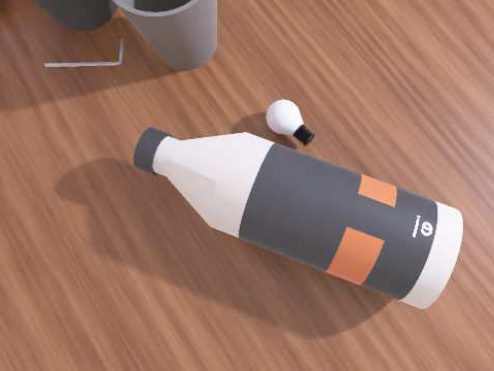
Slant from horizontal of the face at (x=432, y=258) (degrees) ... 13°
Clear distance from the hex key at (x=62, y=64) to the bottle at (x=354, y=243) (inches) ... 3.2 inches
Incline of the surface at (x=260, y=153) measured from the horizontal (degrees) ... 31°
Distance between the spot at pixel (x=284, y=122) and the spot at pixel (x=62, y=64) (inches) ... 7.4 inches
